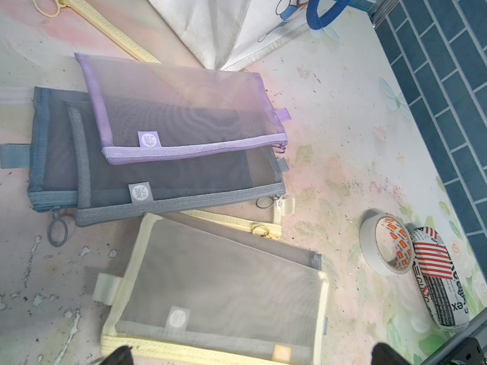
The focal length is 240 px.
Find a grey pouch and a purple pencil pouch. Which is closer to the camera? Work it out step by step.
Grey pouch: at (131, 189), depth ≈ 24.2 cm
Purple pencil pouch: at (169, 112), depth ≈ 28.6 cm
Compare the depths: 24.2 < 28.6
Closer: grey pouch
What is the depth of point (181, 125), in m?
0.285
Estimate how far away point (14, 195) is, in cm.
21.8
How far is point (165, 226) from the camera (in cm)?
25.9
